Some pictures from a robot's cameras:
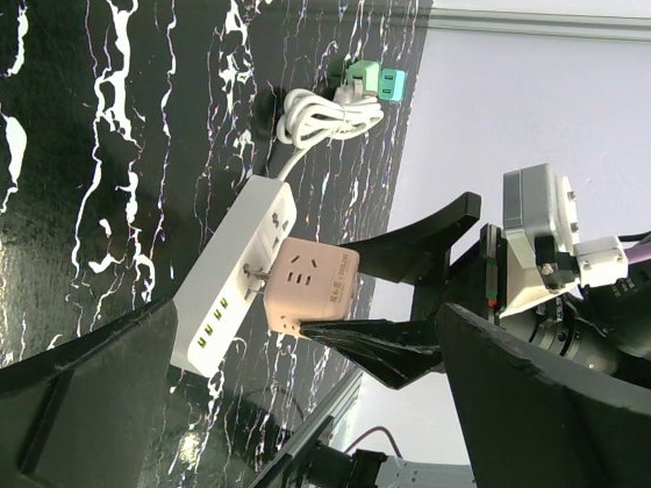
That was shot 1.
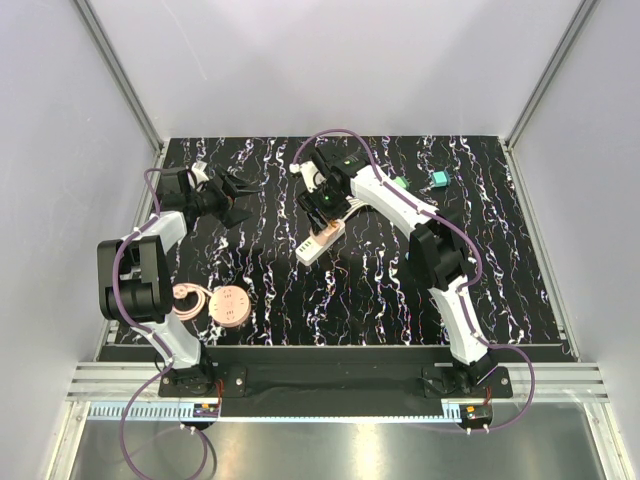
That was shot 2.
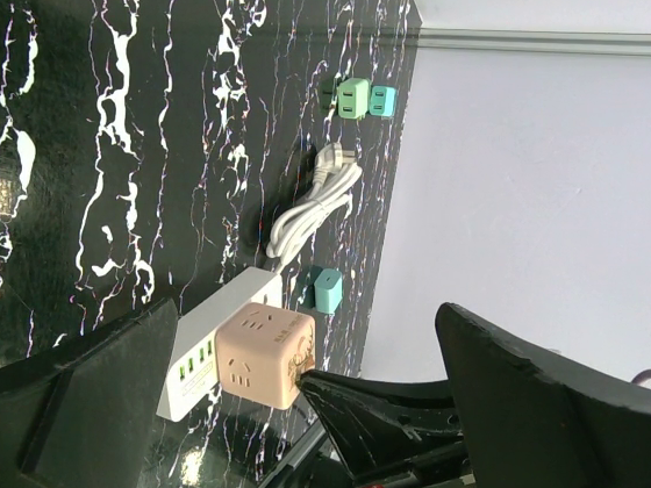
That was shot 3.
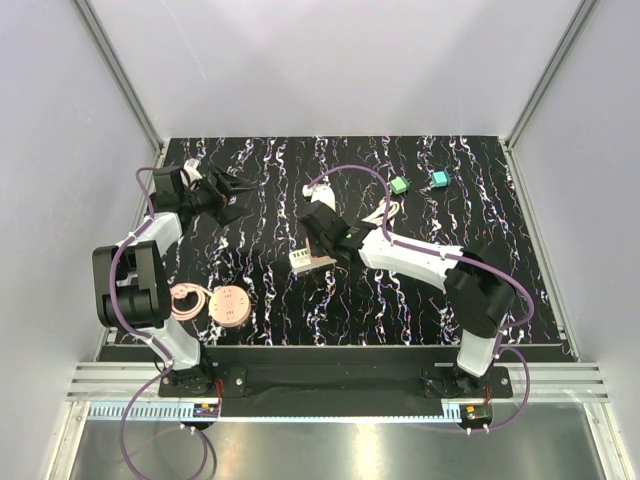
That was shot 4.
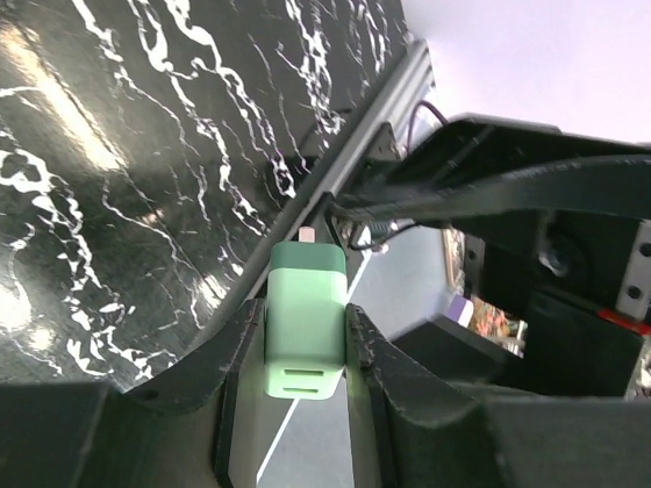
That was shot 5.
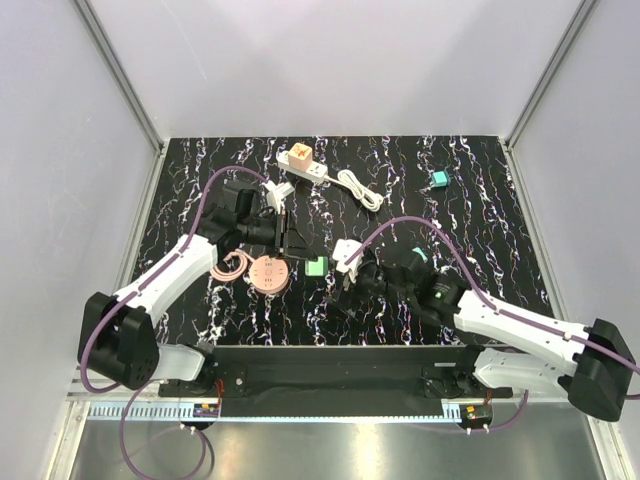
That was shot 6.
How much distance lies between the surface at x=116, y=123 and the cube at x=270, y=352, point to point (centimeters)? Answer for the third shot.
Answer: 17.3 cm
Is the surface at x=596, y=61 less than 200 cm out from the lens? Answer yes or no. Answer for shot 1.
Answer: yes
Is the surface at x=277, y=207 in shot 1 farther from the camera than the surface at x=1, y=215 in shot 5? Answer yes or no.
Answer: yes
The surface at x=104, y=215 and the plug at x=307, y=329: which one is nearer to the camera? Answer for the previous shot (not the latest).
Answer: the plug at x=307, y=329
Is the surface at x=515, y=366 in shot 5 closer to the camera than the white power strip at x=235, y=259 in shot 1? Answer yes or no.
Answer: yes
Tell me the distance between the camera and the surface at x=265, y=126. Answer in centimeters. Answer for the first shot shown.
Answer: 37.3 cm
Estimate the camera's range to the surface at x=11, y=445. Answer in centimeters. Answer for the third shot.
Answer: 6.5 cm
